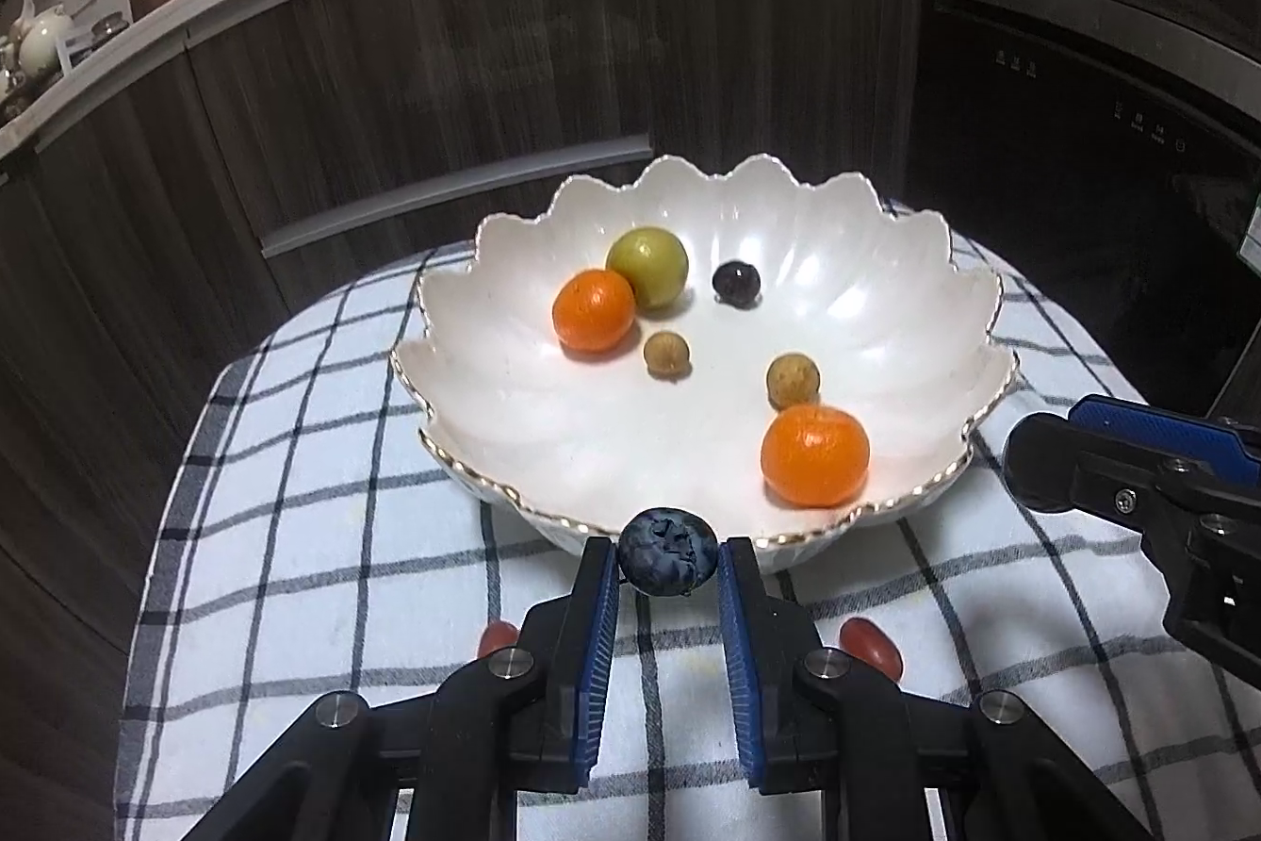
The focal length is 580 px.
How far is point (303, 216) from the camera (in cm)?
65.4
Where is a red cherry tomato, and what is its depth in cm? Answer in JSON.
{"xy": [864, 640], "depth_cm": 18.5}
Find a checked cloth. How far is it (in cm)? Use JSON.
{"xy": [320, 555], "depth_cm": 23.5}
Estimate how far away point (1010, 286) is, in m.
0.33
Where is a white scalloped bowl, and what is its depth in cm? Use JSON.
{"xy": [581, 444], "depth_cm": 27.0}
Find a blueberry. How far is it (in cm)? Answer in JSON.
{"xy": [665, 551], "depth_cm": 11.8}
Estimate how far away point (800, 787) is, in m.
0.07
